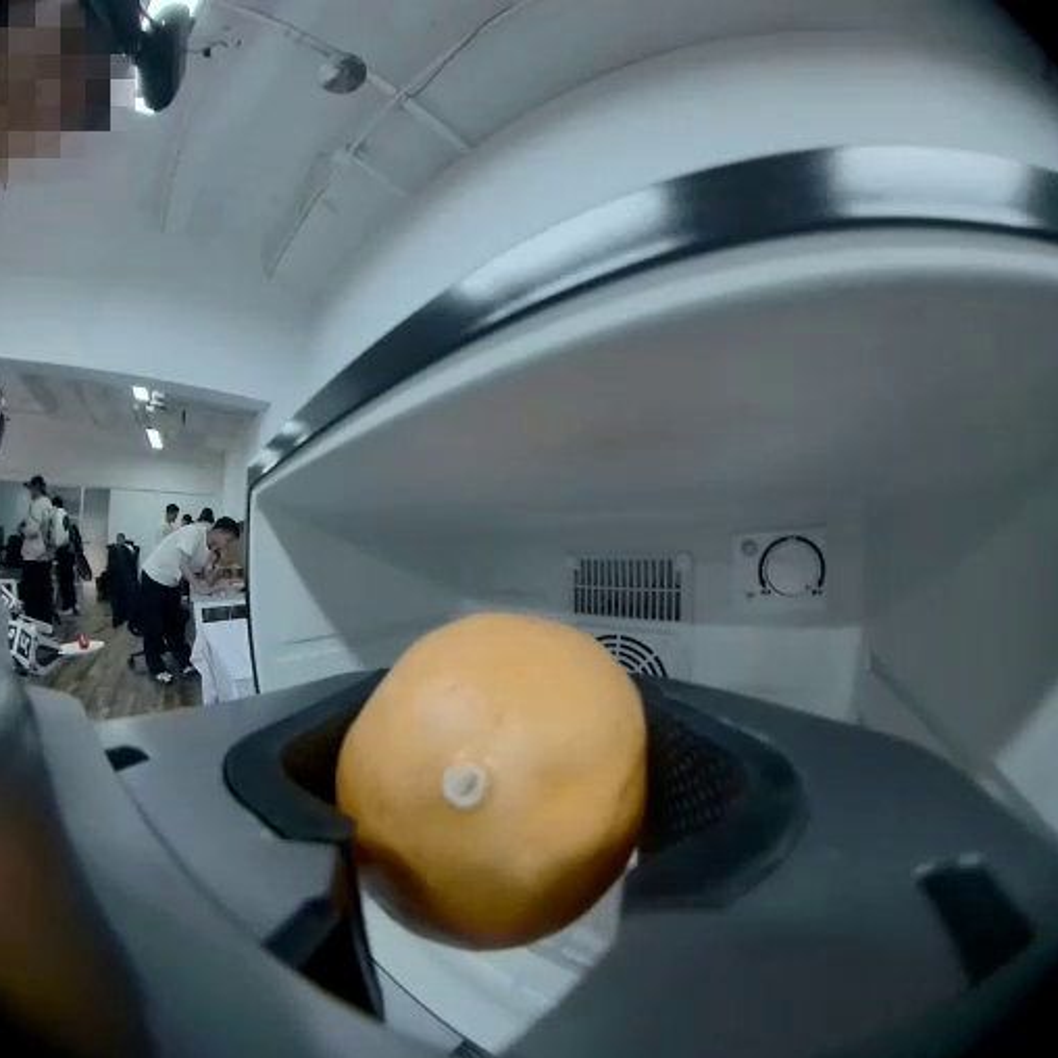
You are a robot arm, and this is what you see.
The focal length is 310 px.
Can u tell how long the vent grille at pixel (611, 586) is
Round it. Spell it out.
Nine centimetres

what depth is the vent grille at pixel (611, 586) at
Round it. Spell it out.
Twenty-five centimetres

